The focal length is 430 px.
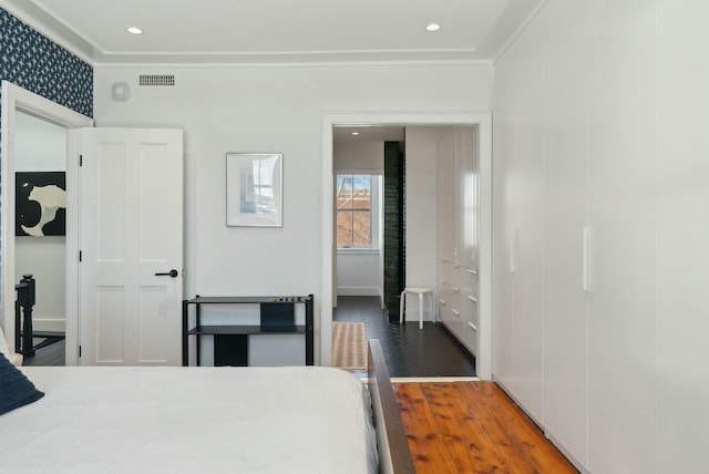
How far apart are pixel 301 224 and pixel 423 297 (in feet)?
9.00

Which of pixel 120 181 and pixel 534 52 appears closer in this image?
pixel 534 52

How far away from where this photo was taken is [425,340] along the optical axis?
15.8 ft

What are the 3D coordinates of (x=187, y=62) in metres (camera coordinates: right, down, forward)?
(-1.37, -1.43, 3.54)

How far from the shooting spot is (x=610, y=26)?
1.90 metres

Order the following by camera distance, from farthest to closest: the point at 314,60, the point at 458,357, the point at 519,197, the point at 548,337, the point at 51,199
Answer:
the point at 51,199
the point at 458,357
the point at 314,60
the point at 519,197
the point at 548,337

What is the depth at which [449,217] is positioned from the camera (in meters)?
5.18

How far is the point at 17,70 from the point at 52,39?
0.45 m

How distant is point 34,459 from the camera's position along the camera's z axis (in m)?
1.14

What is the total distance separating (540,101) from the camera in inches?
103

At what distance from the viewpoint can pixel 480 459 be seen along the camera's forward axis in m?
2.34

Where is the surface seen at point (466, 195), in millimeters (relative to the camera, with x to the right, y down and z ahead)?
(1138, -421, 4367)

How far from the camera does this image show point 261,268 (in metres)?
3.60

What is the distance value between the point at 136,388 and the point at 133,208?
6.90ft

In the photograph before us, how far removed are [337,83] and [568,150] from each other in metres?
1.99

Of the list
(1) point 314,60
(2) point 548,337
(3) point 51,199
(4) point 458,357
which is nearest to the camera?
(2) point 548,337

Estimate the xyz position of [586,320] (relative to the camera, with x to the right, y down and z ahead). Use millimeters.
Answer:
(1127, 406, 2094)

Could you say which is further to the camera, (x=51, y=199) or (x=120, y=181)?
(x=51, y=199)

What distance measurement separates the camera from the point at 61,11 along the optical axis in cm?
276

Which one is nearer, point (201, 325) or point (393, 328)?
point (201, 325)

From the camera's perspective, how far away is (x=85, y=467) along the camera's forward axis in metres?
1.09

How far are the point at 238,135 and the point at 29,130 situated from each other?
3.54m

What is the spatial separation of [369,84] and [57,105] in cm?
233
